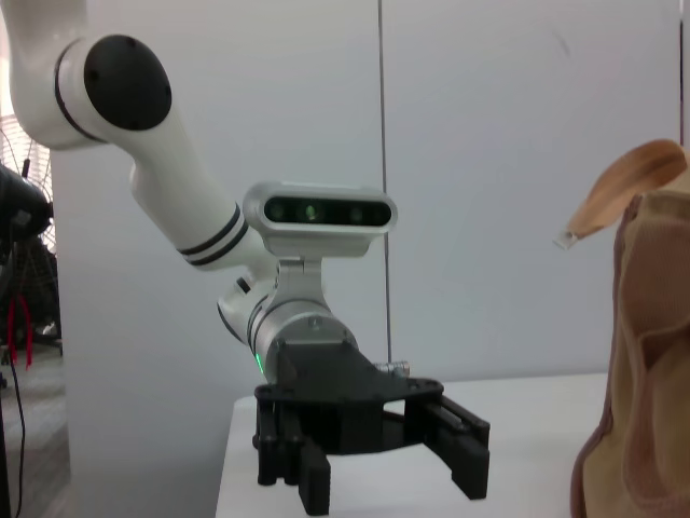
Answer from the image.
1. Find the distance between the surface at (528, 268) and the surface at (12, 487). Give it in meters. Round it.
1.43 m
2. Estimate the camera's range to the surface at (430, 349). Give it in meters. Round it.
0.84 m
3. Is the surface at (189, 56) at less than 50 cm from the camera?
no
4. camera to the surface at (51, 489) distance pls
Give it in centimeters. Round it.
169 cm
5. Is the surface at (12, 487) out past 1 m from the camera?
yes
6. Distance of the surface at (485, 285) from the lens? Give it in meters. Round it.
0.85 m
